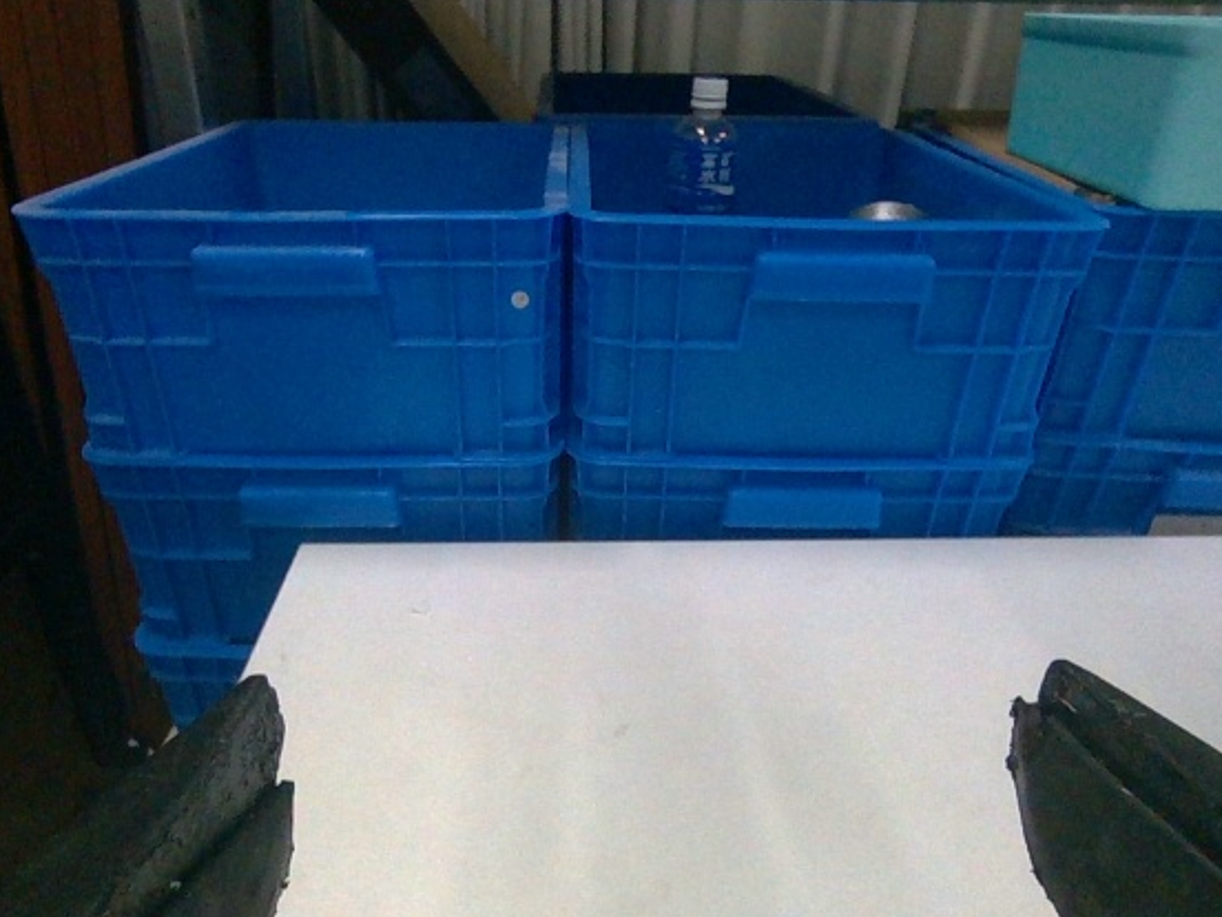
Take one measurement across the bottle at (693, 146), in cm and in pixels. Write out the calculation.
Physical span ~ 5.5 cm
Edges: (671, 146), (733, 146)
Span in pixels = 733 - 671 = 62 px
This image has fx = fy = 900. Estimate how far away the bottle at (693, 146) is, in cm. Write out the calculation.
Depth = focal length * physical span / span in pixels = 900 * 5.5 / 62 = 79.8 cm
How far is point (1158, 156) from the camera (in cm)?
52.5
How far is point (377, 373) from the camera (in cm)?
54.5
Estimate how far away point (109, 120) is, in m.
0.843
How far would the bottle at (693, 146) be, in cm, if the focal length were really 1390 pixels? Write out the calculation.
Depth = focal length * physical span / span in pixels = 1390 * 5.5 / 62 = 123.3 cm
